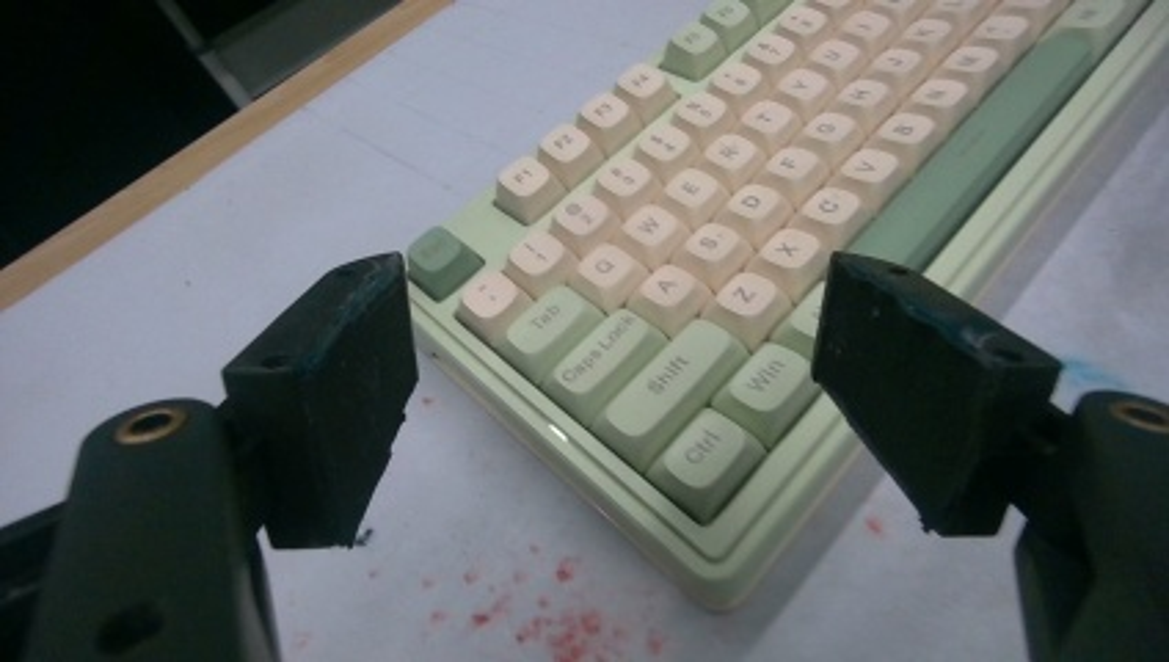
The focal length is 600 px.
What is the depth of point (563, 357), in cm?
15.9
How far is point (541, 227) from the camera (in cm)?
19.0
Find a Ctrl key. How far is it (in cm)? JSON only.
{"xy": [698, 473], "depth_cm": 13.0}
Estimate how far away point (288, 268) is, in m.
0.259
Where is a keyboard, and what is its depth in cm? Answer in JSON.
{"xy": [875, 128], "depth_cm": 18.5}
